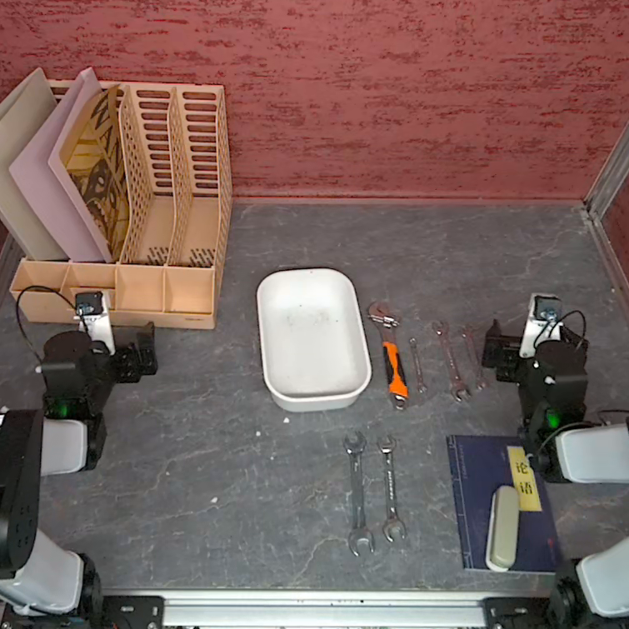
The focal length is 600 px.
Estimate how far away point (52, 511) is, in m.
0.850
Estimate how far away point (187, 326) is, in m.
1.026
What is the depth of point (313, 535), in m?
0.830
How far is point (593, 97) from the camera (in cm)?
107.9
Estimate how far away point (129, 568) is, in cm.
80.1
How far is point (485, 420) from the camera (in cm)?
94.1
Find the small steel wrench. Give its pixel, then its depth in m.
(439, 331), 1.038 m
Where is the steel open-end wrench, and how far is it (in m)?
(354, 444), 0.913 m
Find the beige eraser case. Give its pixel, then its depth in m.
(502, 551), 0.776 m
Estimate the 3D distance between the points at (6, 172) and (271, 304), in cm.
46.2
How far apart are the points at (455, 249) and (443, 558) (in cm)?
55.5
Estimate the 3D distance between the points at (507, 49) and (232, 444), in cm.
78.1
